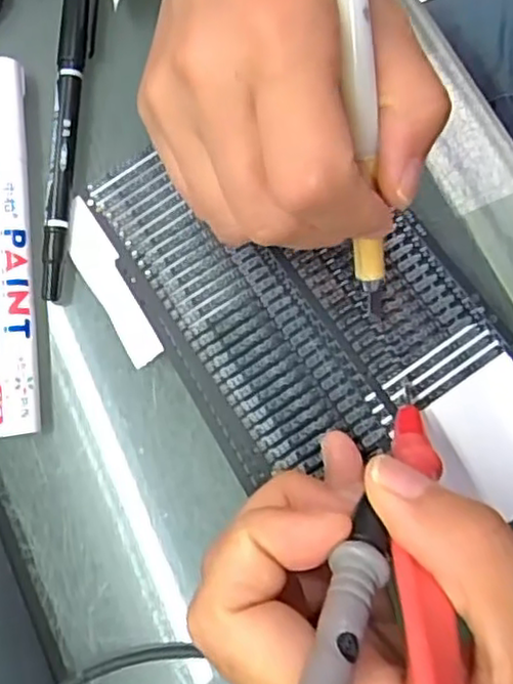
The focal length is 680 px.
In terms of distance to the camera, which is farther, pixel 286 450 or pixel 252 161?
pixel 286 450

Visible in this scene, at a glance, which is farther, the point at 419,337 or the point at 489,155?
the point at 489,155

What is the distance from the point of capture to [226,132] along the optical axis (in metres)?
0.178

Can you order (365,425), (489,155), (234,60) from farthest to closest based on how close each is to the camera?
(489,155) → (365,425) → (234,60)

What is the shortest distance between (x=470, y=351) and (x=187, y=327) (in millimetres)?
93

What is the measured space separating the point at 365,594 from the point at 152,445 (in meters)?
0.105

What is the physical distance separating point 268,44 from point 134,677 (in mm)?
197

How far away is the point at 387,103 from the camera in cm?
19.0

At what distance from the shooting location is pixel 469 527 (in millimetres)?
166

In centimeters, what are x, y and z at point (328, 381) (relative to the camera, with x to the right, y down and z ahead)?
(2.3, 1.2, 23.2)

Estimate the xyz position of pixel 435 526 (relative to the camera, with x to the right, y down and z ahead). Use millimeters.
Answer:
(40, 41, 167)

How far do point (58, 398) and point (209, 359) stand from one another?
0.195 feet

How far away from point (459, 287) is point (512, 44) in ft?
1.061

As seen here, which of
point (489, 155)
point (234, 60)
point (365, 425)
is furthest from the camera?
point (489, 155)

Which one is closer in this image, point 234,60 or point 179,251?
point 234,60

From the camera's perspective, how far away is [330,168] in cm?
16.2

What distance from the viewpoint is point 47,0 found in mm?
268

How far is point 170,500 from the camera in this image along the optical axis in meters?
0.243

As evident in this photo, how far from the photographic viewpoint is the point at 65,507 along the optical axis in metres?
0.243

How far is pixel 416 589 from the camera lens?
6.56 inches

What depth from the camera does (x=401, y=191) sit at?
19.6cm

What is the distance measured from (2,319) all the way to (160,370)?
58mm

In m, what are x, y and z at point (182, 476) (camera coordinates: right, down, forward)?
(-0.026, 0.046, 0.244)
